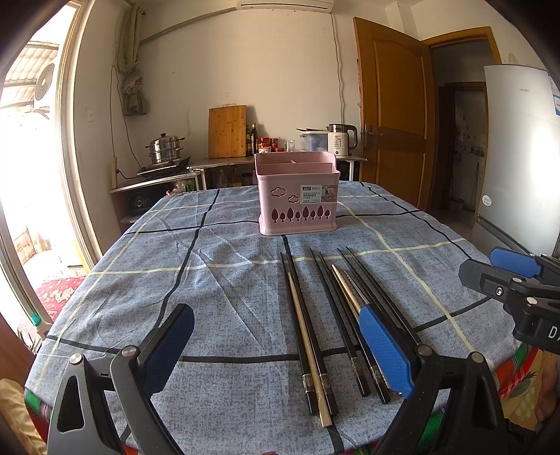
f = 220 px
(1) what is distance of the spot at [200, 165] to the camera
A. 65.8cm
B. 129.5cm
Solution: B
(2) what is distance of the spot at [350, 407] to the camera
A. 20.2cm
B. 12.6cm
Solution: B
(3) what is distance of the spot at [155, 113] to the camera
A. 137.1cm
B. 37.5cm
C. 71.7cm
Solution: A
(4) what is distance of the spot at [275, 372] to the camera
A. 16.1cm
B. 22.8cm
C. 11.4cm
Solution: A
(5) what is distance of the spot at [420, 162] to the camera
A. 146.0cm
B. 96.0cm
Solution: A
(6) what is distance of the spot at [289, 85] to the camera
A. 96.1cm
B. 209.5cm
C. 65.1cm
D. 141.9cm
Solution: D
